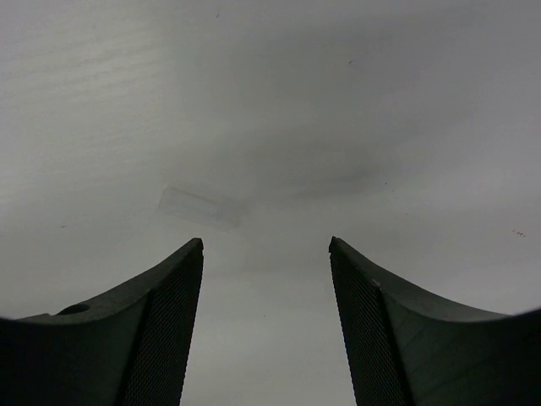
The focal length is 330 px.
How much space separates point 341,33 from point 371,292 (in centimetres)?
10.6

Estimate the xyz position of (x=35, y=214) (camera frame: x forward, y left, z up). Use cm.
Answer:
(17.3, 12.4, -0.6)

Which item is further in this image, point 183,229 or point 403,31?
point 183,229

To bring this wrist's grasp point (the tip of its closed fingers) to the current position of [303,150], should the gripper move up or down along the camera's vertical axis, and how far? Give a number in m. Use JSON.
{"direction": "up", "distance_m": 0.048}

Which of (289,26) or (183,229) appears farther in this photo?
(183,229)

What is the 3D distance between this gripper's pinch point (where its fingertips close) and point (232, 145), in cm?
5.4

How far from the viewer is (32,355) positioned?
49 mm

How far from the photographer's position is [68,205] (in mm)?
172

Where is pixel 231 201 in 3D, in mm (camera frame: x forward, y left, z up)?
(183, 21, 1)

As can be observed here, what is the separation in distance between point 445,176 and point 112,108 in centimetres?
17.9

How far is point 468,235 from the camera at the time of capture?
0.222 metres

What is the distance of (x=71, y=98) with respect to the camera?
14.1cm

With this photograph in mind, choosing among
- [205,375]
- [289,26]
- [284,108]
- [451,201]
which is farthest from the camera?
[205,375]

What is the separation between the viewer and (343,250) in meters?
0.133

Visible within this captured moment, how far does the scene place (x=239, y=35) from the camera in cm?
13.4

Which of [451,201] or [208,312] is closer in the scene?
[451,201]

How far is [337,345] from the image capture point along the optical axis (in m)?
0.289

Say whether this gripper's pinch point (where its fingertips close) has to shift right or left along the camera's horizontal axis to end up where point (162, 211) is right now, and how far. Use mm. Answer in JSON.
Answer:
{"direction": "left", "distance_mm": 56}

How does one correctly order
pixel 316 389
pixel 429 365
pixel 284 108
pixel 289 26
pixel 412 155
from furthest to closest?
pixel 316 389 → pixel 412 155 → pixel 284 108 → pixel 289 26 → pixel 429 365

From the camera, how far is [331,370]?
0.315m

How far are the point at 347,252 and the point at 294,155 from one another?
62 mm

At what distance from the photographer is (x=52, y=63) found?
0.132 meters

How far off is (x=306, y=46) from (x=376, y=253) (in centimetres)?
14.2

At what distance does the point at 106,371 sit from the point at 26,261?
0.551ft

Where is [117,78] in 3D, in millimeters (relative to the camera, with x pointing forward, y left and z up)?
(138, 64, 53)

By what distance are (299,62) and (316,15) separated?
0.062ft

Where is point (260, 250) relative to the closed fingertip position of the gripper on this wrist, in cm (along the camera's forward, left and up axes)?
(5.9, 0.3, -0.9)
